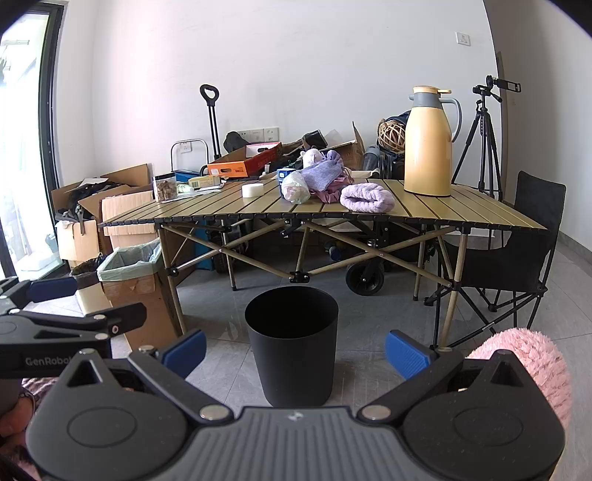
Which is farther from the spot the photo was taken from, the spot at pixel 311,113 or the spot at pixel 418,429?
The spot at pixel 311,113

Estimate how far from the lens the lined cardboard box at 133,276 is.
About 75.4 cm

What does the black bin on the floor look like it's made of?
It looks like it's made of plastic.

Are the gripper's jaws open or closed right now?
The gripper is open, with its two blue-padded jaws spread wide apart.

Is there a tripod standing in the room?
Yes, behind the table.

